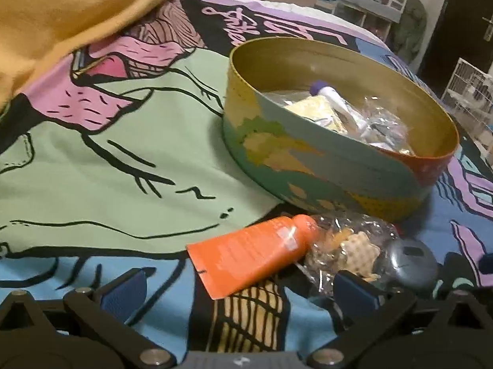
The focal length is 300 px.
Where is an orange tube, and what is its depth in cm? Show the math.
Pixel: (250, 253)
Opposite edges: (198, 274), (318, 236)
Span in pixels = sqrt((318 - 198)^2 + (274 - 236)^2) = 126 px
Actual span ≈ 8.9 cm
Depth = focal length * actual span / span in pixels = 300 * 8.9 / 126 = 21.2 cm
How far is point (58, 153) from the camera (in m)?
0.247
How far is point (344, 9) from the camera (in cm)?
207.1
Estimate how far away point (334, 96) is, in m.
0.287
